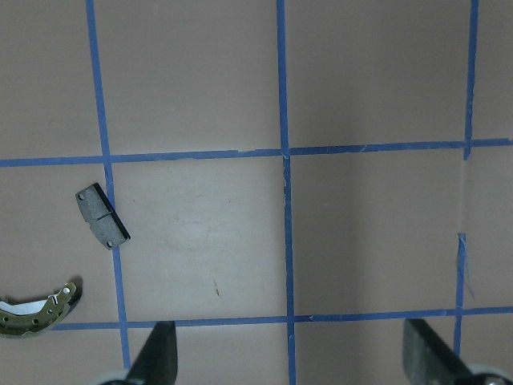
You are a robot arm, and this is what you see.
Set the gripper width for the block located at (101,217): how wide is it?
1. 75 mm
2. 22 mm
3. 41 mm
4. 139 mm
3
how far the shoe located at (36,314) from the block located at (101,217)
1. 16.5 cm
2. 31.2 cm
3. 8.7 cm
1
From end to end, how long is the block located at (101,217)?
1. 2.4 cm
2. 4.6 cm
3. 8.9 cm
3
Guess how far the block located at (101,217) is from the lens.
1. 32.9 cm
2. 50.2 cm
2
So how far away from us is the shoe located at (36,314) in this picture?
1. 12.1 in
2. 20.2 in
2
